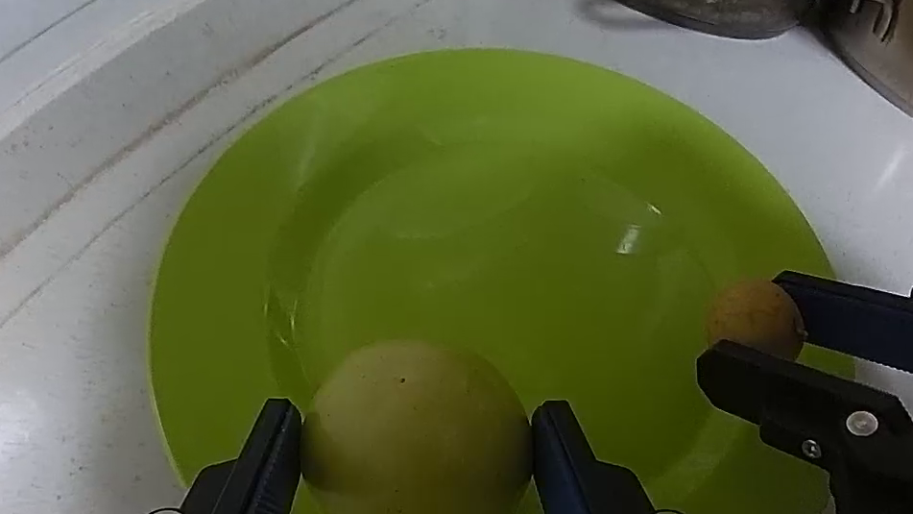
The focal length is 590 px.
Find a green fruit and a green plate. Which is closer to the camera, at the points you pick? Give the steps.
Green fruit: pixel (414, 445), depth ≈ 10.1 cm
Green plate: pixel (537, 211), depth ≈ 20.4 cm
Comparison: 10.1 < 20.4
Closer: green fruit
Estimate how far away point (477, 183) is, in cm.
21.1
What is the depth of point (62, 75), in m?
0.188
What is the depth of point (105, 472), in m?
0.150
